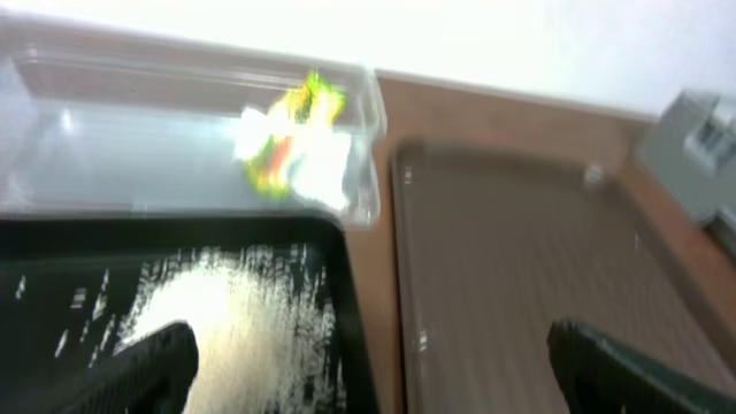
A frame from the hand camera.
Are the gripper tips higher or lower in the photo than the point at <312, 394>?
In the photo, the gripper tips appear higher than the point at <312, 394>.
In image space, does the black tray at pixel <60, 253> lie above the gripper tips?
Yes.
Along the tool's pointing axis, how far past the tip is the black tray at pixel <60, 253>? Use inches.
6.2 inches or so.
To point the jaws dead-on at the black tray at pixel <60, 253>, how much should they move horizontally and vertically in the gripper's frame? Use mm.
Shift 227 millimeters to the left and 77 millimeters down.
